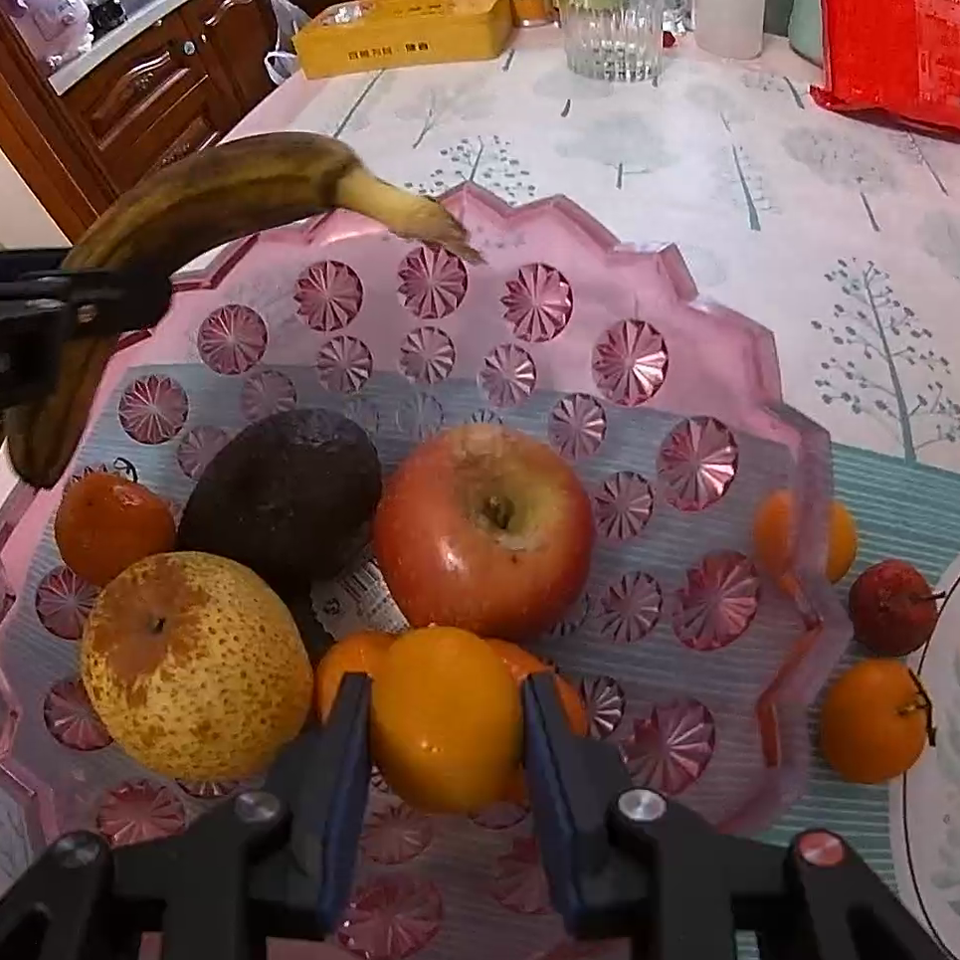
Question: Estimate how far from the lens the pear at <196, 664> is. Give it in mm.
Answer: 140 mm.

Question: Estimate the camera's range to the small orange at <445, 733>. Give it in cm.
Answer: 10.4 cm.

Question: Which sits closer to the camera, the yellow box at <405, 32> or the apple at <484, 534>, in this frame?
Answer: The apple.

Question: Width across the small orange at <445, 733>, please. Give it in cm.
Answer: 2.8 cm.

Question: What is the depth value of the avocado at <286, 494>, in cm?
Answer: 18.5 cm.

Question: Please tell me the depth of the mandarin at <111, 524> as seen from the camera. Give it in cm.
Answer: 17.2 cm.

